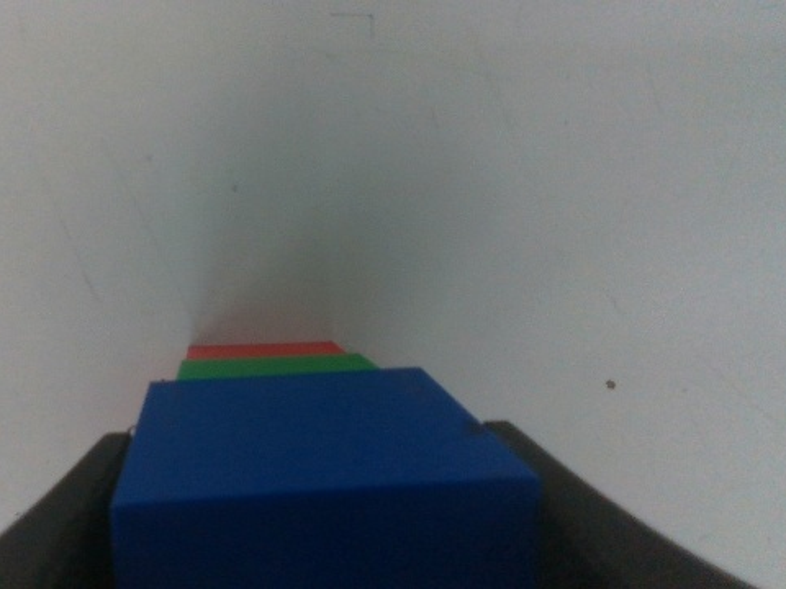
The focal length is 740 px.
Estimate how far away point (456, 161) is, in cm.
25.7
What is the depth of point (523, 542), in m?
0.10
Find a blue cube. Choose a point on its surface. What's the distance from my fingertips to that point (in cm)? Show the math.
Where the fingertips would meet: at (310, 487), depth ≈ 11.9 cm
Blue cube: at (313, 480), depth ≈ 10.3 cm
Forward = object depth − fingertip depth = 10.3 − 11.9 = -1.6 cm
Right of the fingertips ≈ 0.0 cm
Down from the fingertips ≈ -0.5 cm
Total distance = √(forward² + right² + down²) = √((-1.6)² + 0.0² + (-0.5)²) = 1.7 cm
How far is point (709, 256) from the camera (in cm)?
26.9
